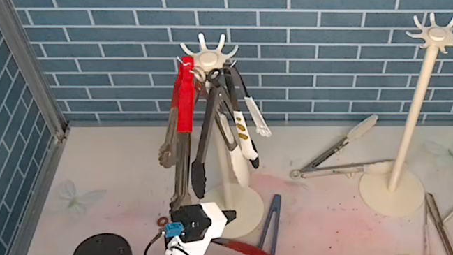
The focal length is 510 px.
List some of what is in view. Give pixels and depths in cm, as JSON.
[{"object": "black silicone tongs", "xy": [223, 86], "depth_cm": 75.9}, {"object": "steel tongs red handles", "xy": [436, 214], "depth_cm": 105.7}]
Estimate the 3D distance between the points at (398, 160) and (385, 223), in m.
0.14
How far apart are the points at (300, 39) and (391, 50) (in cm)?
19.9
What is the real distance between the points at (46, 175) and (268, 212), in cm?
54.1
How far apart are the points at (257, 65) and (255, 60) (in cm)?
1.2
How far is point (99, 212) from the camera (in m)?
1.07
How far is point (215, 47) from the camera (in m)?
0.78
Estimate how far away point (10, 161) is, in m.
1.06
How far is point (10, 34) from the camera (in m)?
1.04
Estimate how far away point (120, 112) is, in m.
1.25
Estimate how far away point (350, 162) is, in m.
1.16
